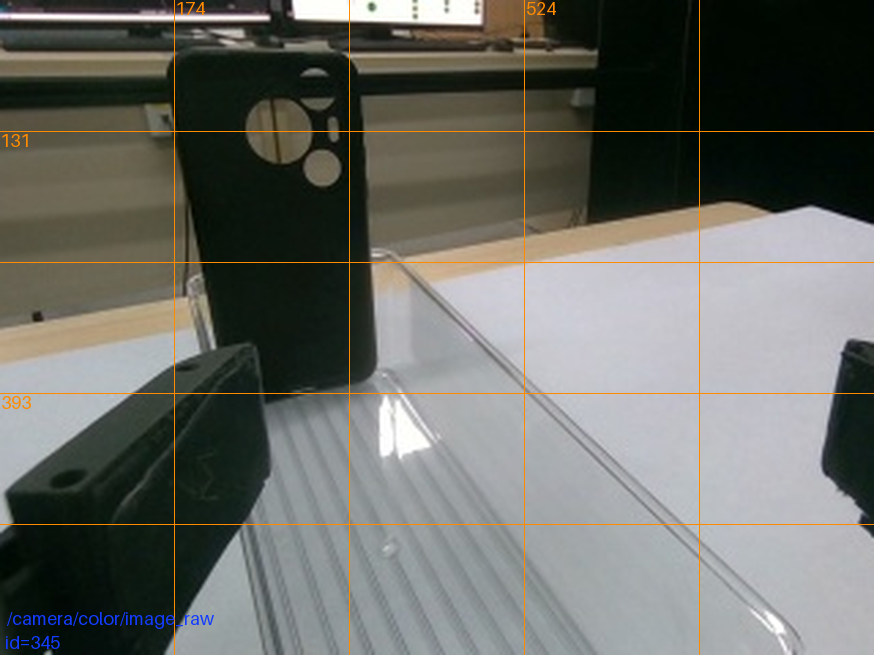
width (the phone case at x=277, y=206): 7.7 cm
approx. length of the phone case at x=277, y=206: 16.6 cm
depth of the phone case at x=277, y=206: 27.3 cm
